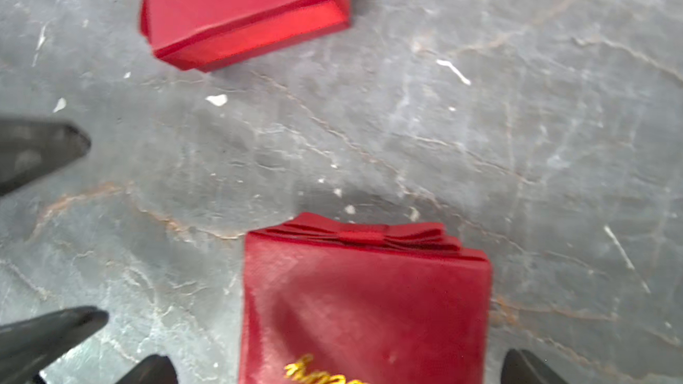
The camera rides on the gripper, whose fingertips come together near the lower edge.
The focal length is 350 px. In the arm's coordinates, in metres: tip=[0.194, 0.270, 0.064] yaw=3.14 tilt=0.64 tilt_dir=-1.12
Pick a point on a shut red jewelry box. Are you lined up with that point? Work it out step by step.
Shut red jewelry box: pixel (362, 347)
Where the gripper would land if lowered vertically: (358, 345)
Error right in the picture ≈ 0.002 m
Error up in the picture ≈ 0.000 m
Picture right, in the arm's axes = (cos(yaw), sin(yaw)) = (cos(3.14), sin(3.14)) = (-1.000, 0.002)
Picture up, in the arm's axes = (-sin(yaw), cos(yaw)) = (-0.002, -1.000)
Move = error right × picture right + error up × picture up = 0.002 × (-1.000, 0.002) + 0.000 × (-0.002, -1.000) = (-0.002, 0.000) m
New position = tip + move = (0.194, 0.270) + (-0.002, 0.000) = (0.192, 0.270) m
Distance to move = √((-0.002)² + 0.000²) = 0.002 m
Lined up (within 0.02 m)? 0.002 < 0.02, so yes
